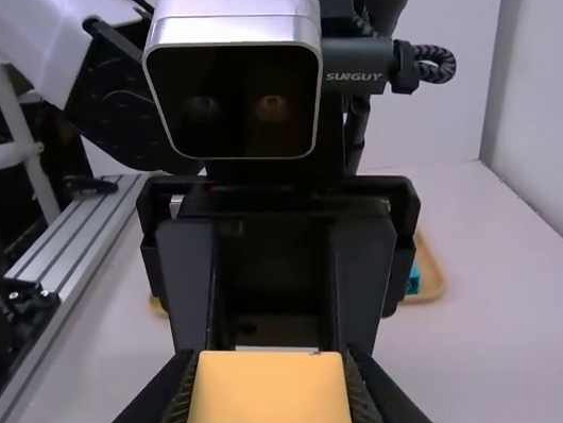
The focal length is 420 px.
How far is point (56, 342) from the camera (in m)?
0.510
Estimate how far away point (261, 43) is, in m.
0.093
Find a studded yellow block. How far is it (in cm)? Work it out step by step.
Position in the image: (268, 409)
Edge pixels: (190, 409), (348, 409)
Span in the image = 348 - 190 = 158 px
True span ≈ 3.1 cm
Depth = focal length × true span / span in the image = 420 × 3.1 / 158 = 8.2 cm
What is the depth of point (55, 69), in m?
0.207
